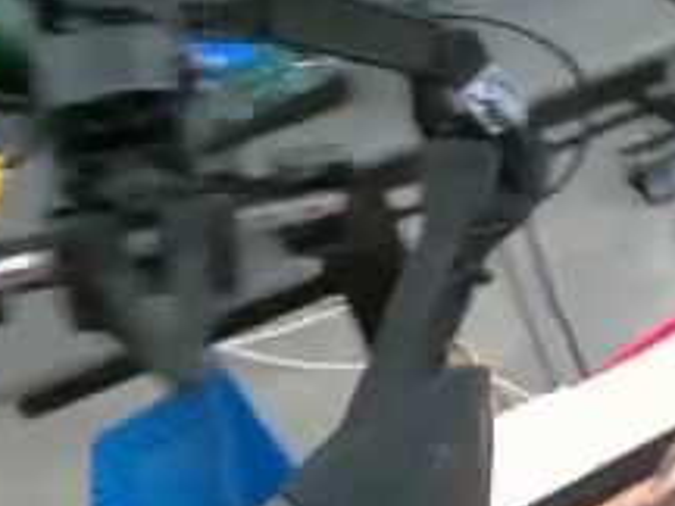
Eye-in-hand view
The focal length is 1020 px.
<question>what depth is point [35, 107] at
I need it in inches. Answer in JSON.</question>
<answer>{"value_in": 17.6}</answer>
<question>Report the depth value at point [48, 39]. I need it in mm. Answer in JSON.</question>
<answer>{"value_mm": 458}</answer>
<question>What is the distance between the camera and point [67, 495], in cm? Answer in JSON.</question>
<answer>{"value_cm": 232.5}</answer>
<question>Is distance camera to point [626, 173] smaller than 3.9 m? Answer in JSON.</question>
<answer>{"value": true}</answer>
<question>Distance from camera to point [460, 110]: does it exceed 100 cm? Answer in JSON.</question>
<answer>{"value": false}</answer>
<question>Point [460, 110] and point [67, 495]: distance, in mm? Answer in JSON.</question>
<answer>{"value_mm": 1885}</answer>
